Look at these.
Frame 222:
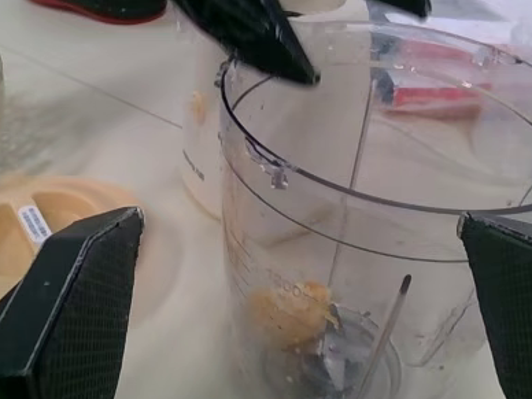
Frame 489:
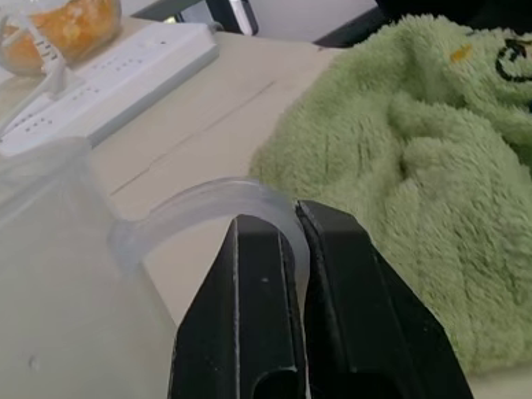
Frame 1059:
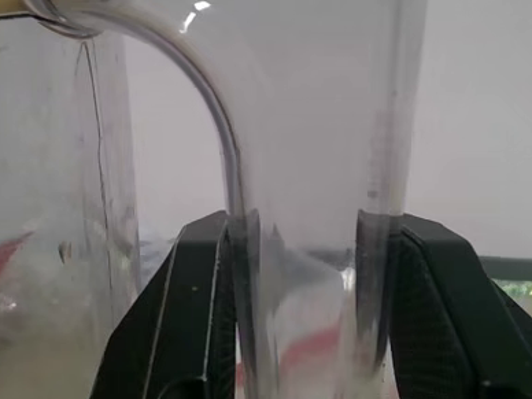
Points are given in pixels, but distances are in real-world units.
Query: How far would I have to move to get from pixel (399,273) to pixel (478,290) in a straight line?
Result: 1.1cm
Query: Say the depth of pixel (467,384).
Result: 6.4cm
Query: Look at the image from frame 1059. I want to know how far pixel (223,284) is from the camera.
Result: 7.2cm
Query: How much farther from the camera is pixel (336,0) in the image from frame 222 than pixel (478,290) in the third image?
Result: 27.7cm
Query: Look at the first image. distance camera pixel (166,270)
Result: 35.0cm
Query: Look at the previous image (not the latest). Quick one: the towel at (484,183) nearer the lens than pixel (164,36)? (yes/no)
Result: yes
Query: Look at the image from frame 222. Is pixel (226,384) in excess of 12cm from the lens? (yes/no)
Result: yes
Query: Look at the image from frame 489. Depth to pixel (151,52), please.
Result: 42.5cm
